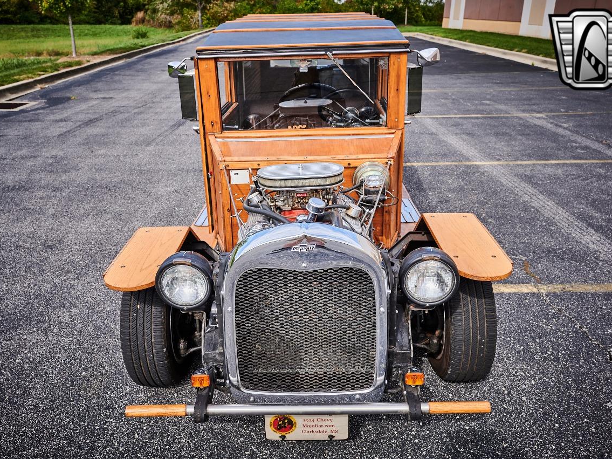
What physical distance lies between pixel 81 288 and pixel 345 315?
9.41 ft

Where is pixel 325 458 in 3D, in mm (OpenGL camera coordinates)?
(104, -1224, -2659)

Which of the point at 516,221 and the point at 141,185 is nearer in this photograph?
the point at 516,221

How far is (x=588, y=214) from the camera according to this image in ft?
18.3

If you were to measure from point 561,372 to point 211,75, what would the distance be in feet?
9.90

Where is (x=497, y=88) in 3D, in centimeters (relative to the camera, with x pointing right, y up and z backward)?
(510, 375, -1326)

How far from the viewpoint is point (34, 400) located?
306 cm

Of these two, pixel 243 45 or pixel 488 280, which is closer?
pixel 488 280

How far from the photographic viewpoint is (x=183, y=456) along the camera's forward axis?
268cm

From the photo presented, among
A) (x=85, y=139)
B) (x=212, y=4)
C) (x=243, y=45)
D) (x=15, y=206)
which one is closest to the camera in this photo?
(x=243, y=45)

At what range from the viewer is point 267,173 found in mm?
2900

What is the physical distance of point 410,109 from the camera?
12.0ft

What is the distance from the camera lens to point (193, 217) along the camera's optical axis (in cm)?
563

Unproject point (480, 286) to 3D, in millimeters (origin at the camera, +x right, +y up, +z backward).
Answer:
(1008, -327, -2873)

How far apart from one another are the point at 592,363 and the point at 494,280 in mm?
1181

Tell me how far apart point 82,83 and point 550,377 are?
1479cm

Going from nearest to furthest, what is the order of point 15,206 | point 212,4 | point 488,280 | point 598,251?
1. point 488,280
2. point 598,251
3. point 15,206
4. point 212,4

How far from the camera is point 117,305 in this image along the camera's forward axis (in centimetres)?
404

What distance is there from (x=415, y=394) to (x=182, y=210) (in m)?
4.04

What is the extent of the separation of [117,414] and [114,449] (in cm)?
27

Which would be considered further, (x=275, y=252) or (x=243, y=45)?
(x=243, y=45)

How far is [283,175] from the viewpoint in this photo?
113 inches

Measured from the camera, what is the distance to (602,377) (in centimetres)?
317
